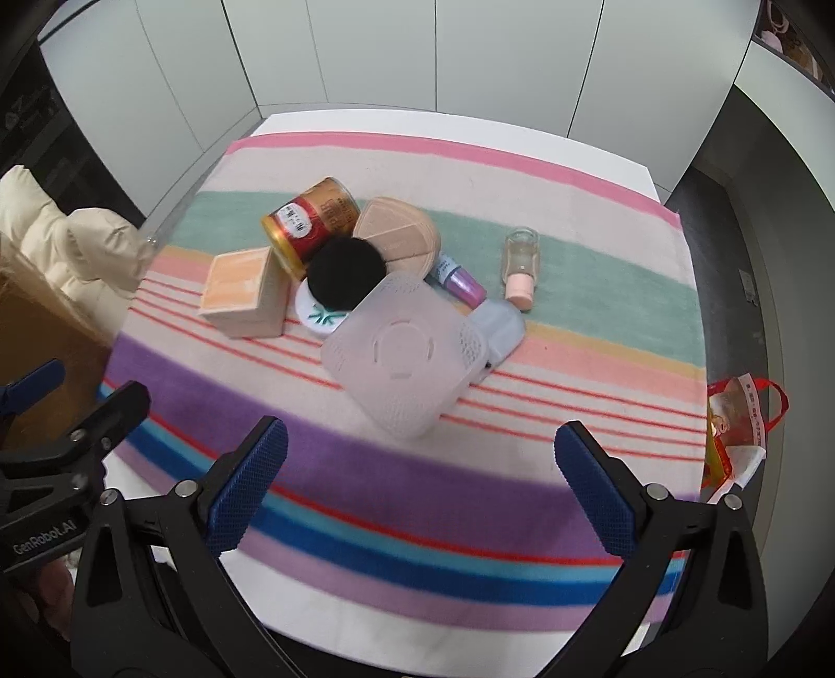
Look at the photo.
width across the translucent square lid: 81 millimetres
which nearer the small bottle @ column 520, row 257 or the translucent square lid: the translucent square lid
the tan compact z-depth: 204 millimetres
